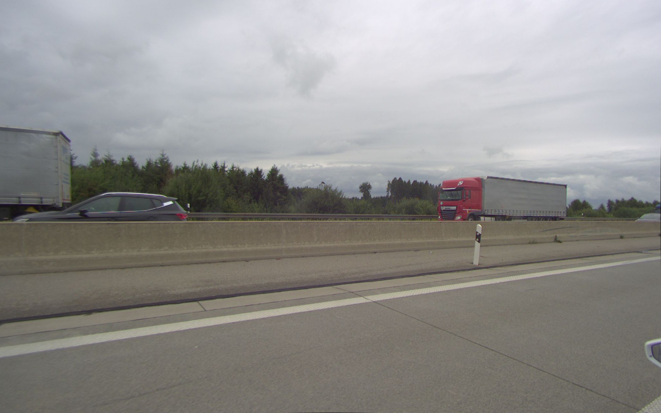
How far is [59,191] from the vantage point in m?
13.8

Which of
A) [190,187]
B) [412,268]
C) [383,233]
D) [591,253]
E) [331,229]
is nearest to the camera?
[412,268]

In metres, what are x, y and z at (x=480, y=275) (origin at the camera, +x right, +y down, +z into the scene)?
(3.38, 1.46, 7.74)

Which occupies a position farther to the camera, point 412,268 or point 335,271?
point 412,268

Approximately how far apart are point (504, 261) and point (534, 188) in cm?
2707

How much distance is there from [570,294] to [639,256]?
27.1 ft

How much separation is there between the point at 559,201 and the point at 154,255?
128 ft

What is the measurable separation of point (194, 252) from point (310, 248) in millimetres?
2867

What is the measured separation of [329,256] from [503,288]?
4096 millimetres

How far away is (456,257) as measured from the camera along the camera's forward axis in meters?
9.86

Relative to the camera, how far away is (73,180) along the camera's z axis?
550 inches

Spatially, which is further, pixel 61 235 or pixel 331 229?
pixel 331 229

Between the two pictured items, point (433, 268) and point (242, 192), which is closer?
point (433, 268)

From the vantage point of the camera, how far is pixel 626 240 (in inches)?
666

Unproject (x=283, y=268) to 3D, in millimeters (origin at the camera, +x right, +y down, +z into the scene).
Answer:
(-1096, 1248, 7436)

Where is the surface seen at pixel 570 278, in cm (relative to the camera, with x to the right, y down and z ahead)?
(541, 152, 772)

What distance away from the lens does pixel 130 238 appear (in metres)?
7.00

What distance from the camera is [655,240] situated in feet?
58.1

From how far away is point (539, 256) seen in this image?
434 inches

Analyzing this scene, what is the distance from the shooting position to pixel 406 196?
74242 mm

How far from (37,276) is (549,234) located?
1752 cm

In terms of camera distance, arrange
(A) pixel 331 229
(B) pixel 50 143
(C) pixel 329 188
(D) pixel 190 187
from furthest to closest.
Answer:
(C) pixel 329 188, (D) pixel 190 187, (B) pixel 50 143, (A) pixel 331 229

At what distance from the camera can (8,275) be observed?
19.1 feet
